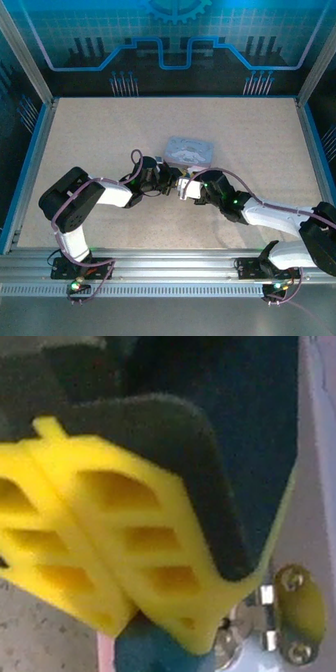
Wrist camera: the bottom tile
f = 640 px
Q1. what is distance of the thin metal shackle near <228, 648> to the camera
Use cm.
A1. Roughly 14.6 cm

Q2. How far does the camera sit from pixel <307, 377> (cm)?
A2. Roughly 15.6 cm

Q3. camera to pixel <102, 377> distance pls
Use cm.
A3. Roughly 6.8 cm

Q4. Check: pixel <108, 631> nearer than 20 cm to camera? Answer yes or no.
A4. Yes

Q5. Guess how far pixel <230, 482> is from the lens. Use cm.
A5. Roughly 7.9 cm

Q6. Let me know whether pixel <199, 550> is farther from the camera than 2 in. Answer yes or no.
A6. Yes

